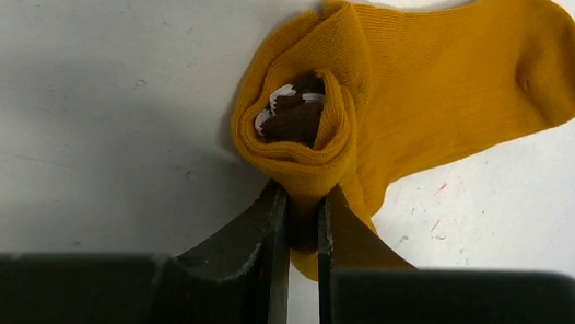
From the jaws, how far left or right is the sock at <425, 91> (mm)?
50 mm to the right

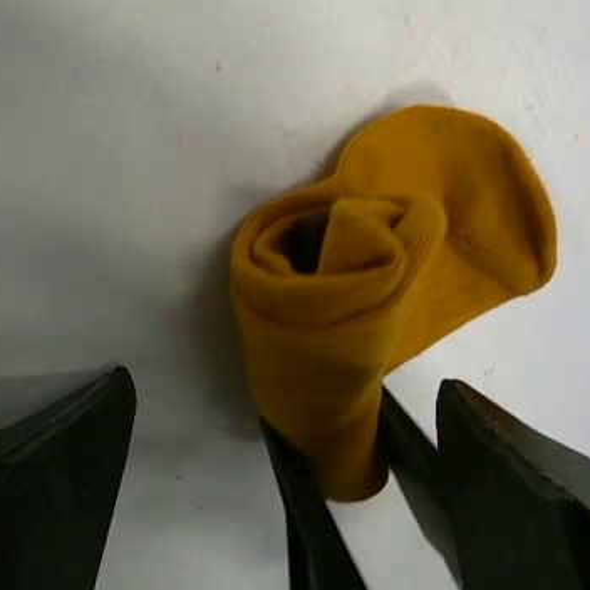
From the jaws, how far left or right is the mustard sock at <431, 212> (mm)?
36 mm to the right

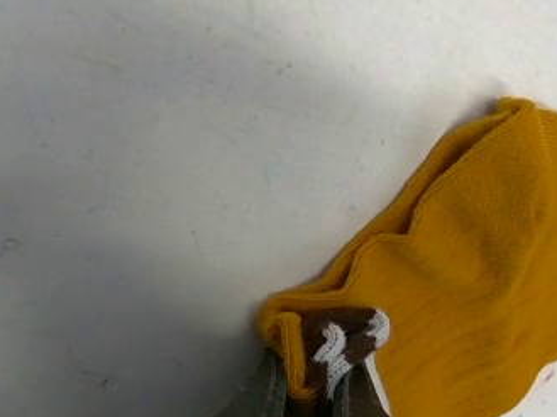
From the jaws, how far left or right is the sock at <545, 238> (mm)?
63 mm to the right

